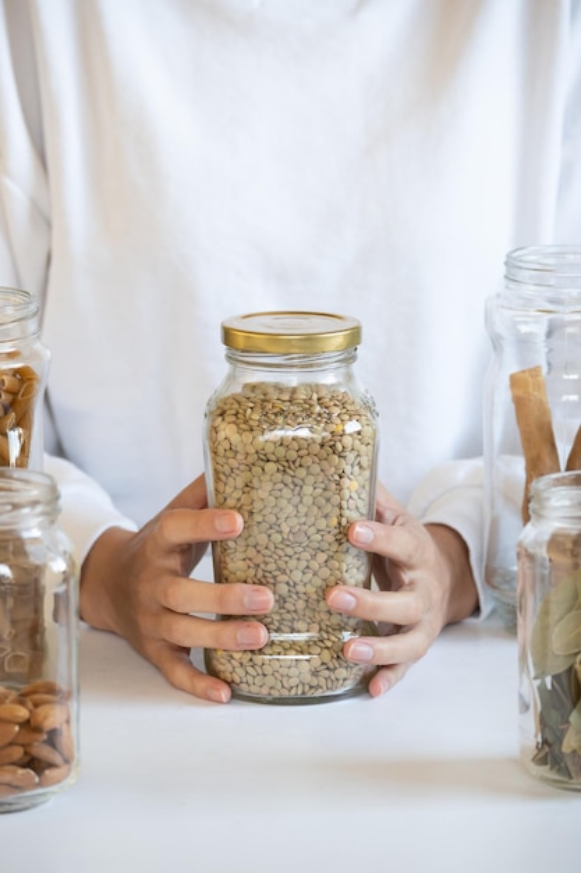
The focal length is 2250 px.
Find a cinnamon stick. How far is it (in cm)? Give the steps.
Position in the image: (534, 428)
Endpoints: (527, 520), (528, 368)
Apparent span = √((528 − 527)² + (520 − 368)²) = 152 px
Physical span ≈ 7.8 cm
Distance from the camera = focal length × physical span ÷ apparent span = 2250 × 7.8 ÷ 152 = 115.5 cm
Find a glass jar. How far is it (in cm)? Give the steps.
Position in the image: (291, 497)
Endpoints: (289, 313), (297, 700)
Apparent span = √((297 − 289)² + (700 − 313)²) = 387 px
Physical span ≈ 18.3 cm
Distance from the camera = focal length × physical span ÷ apparent span = 2250 × 18.3 ÷ 387 = 106.4 cm
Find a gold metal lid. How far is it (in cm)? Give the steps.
Position in the image: (291, 332)
Endpoints: (222, 332), (360, 332)
Apparent span = 360 − 222 = 138 px
Physical span ≈ 6.5 cm
Distance from the camera = focal length × physical span ÷ apparent span = 2250 × 6.5 ÷ 138 = 106.0 cm
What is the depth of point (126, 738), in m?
1.04
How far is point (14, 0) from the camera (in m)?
1.33
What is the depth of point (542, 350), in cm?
117.2
